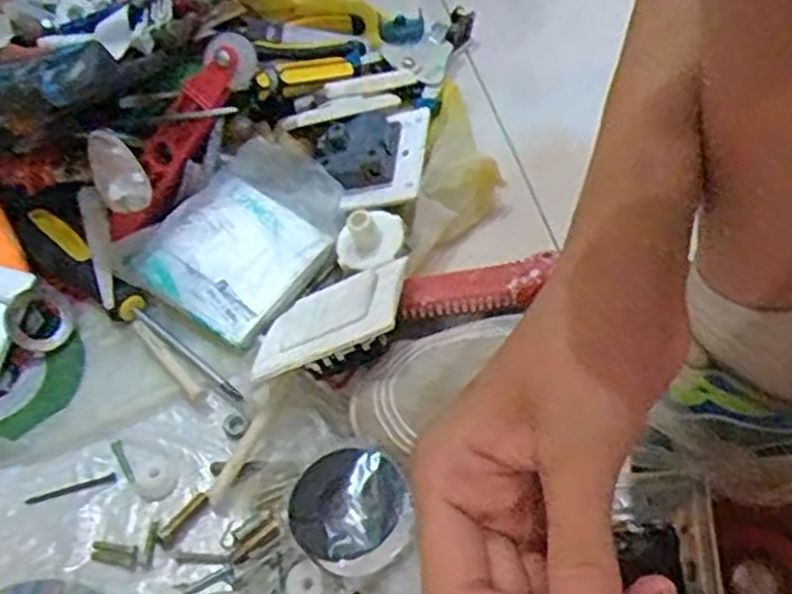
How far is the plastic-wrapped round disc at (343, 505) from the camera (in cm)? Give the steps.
Edges: (350, 447), (350, 578)
Physical size ~ 6.3 cm
Size in the image = 578 - 447 = 131 px
Focal length ~ 810 px
Distance = focal length * physical size / size in the image = 810 * 6.3 / 131 = 39.0 cm
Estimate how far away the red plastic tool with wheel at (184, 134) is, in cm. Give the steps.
Edges: (245, 38), (113, 240)
Physical size ~ 14.7 cm
Size in the image = sqrt((245 - 113)**2 + (240 - 38)**2) = 241 px
Distance = focal length * physical size / size in the image = 810 * 14.7 / 241 = 49.4 cm
